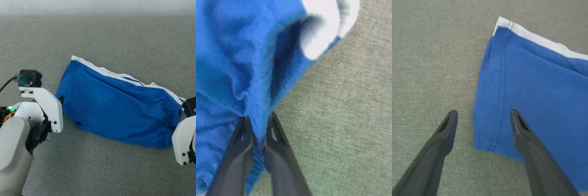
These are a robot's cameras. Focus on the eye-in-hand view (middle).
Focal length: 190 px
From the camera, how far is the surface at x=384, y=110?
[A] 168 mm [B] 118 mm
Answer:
B
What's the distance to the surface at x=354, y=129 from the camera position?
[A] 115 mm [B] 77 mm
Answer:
A
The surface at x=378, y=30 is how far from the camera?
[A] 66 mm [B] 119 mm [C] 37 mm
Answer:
B
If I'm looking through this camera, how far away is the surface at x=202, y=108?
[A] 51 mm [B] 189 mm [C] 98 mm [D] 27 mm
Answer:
C
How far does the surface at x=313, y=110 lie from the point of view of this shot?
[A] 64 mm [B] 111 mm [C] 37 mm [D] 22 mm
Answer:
B
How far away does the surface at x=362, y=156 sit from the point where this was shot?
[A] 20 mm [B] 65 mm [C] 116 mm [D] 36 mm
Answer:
C
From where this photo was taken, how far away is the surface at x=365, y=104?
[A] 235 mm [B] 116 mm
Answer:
B
